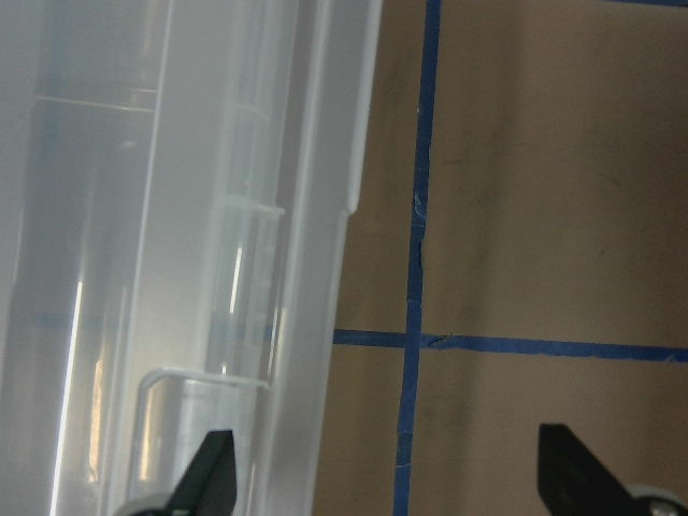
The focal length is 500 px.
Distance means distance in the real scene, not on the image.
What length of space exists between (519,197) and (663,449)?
20.0cm

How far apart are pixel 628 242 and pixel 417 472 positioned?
0.209m

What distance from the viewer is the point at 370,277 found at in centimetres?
33.1

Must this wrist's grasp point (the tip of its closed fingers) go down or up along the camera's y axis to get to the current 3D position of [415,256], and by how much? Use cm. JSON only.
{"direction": "up", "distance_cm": 5.9}

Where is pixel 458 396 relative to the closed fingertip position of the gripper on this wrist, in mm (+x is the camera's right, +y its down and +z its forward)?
(63, 35, 175)

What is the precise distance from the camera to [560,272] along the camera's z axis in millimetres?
334

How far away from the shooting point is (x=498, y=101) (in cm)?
32.9

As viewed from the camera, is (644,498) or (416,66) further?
(416,66)

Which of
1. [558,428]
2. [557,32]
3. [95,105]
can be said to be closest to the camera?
[558,428]

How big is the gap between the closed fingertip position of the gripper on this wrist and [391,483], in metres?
0.200

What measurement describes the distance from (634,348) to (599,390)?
37 mm

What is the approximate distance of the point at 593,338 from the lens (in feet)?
1.103

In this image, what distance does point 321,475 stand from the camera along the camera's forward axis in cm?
33.5

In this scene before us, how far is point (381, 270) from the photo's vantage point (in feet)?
1.087

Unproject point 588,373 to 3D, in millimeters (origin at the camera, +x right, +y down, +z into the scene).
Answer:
(163, 78, 337)

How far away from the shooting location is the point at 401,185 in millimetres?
330

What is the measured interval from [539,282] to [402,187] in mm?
111

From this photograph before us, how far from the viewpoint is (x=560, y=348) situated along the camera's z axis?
1.102 ft

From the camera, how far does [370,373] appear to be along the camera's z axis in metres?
0.333

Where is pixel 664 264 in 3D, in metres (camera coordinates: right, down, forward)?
(0.214, 0.005, 0.336)

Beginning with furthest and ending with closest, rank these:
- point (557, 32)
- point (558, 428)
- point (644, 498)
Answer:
1. point (557, 32)
2. point (558, 428)
3. point (644, 498)

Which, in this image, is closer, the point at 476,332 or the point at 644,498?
the point at 644,498

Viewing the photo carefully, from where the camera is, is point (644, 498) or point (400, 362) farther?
point (400, 362)

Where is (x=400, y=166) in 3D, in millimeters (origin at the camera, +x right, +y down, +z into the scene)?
(36, -61, 329)

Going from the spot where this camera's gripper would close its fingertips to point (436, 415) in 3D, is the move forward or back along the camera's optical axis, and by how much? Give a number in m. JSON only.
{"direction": "forward", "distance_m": 0.175}

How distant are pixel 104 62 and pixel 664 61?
0.360 metres

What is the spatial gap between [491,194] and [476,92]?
0.220 feet
